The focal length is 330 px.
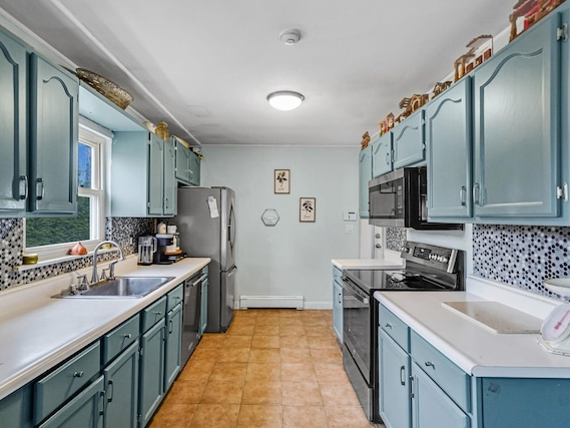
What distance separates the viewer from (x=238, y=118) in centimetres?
343

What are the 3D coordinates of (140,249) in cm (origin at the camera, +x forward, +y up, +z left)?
(320, -35, 144)

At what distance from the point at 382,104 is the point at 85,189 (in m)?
2.66

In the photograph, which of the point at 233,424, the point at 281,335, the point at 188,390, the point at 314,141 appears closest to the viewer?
the point at 233,424

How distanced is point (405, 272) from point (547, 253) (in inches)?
52.3

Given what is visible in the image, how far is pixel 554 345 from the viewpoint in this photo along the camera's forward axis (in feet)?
3.87

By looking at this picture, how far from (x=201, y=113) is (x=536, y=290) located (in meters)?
2.96

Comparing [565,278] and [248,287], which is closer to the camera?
[565,278]

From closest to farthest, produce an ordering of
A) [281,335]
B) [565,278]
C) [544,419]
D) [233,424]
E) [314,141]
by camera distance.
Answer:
[544,419], [565,278], [233,424], [281,335], [314,141]

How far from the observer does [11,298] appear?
1623mm

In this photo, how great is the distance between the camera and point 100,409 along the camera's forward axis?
1429 millimetres

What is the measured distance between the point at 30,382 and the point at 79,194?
177 centimetres

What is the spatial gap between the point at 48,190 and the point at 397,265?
2.86 metres

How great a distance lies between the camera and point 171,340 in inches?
95.4

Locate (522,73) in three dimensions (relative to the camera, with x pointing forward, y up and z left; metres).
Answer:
(1.30, 0.55, -0.92)

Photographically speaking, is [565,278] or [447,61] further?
[447,61]

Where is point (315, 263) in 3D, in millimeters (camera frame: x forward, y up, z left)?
(4685, -703, -427)

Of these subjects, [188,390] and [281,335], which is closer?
[188,390]

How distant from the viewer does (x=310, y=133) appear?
4067mm

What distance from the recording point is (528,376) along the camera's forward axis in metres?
1.09

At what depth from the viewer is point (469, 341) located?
1.29 m

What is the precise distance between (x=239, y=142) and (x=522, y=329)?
3.82 m

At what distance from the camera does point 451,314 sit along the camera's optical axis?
64.7 inches
